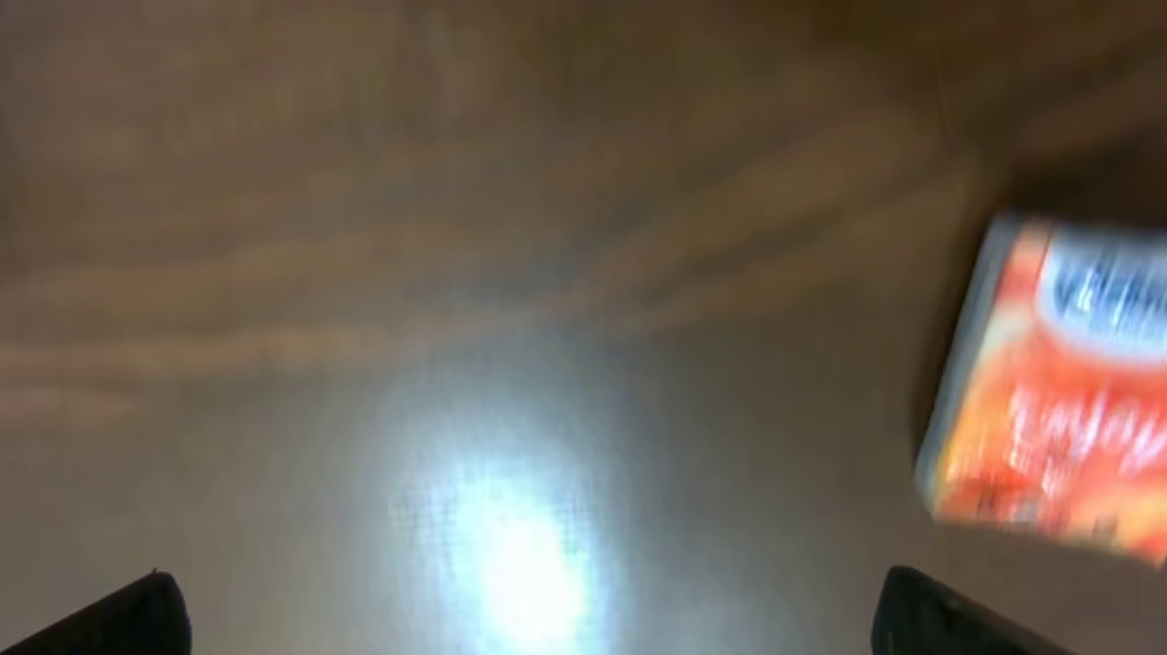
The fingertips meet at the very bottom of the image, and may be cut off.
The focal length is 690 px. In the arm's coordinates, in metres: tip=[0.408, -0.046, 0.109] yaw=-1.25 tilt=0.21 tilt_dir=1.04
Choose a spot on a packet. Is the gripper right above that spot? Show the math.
Packet: pixel (1063, 457)
Spot straight below the gripper: (575, 393)
Gap right in the image ≈ 0.113 m
Gap up in the image ≈ 0.001 m
Image right, in the arm's axes = (cos(yaw), sin(yaw)) = (cos(-1.25), sin(-1.25)) = (0.315, -0.949)
Image up, in the arm's axes = (-sin(yaw), cos(yaw)) = (0.949, 0.315)
Move = gap right × image right + gap up × image up = 0.113 × (0.315, -0.949) + 0.001 × (0.949, 0.315) = (0.037, -0.107) m
Target = tip + move = (0.408, -0.046) + (0.037, -0.107) = (0.445, -0.153) m
Length of the move = √(0.037² + (-0.107)²) = 0.113 m
Lined up (within 0.02 m)? 0.113 ≥ 0.02, so no
